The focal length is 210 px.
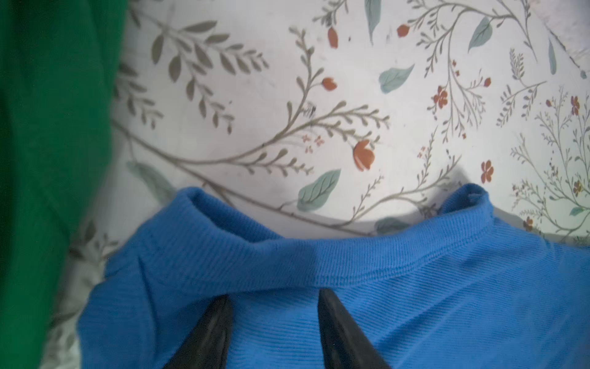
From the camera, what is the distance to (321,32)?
0.110 metres

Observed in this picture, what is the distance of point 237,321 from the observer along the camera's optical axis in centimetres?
9.2

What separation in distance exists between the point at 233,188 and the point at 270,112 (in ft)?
0.130

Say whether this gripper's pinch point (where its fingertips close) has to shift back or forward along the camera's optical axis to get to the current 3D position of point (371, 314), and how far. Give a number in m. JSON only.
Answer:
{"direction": "forward", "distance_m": 0.022}

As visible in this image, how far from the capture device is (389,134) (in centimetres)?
12.7

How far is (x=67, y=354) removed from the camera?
0.260 feet

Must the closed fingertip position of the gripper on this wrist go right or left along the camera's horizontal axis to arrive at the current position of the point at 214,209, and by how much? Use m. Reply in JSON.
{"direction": "left", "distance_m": 0.027}

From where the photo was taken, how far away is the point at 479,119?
0.154 m

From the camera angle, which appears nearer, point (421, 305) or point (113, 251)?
point (113, 251)

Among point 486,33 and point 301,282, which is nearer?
point 301,282

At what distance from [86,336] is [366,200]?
139 mm

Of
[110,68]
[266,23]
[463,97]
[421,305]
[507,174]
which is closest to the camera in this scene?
[110,68]

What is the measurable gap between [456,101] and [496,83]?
48 millimetres

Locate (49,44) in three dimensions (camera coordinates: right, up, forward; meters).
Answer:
(-0.066, 0.037, 0.059)

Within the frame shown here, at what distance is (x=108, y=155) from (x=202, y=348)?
7.2cm

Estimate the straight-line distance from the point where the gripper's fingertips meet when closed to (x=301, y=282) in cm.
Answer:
1.4

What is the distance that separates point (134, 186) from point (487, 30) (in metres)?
0.250

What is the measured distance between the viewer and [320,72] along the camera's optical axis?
0.362ft

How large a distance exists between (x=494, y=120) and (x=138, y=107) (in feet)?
0.781

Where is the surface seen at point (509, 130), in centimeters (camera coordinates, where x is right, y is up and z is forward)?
(18.8, 4.0, 16.7)

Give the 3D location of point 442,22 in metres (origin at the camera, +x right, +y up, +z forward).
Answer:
(0.111, 0.101, 0.138)

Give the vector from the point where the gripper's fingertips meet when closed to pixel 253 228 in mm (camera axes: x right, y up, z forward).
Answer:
(-11, 31, 2)

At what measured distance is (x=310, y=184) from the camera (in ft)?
0.363

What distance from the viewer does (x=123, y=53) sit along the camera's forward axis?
3.22 inches

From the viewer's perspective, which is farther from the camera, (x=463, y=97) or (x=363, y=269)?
(x=463, y=97)

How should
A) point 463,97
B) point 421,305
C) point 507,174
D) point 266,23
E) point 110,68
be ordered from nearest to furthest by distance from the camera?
point 110,68 < point 266,23 < point 421,305 < point 463,97 < point 507,174

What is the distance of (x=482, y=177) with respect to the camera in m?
0.158
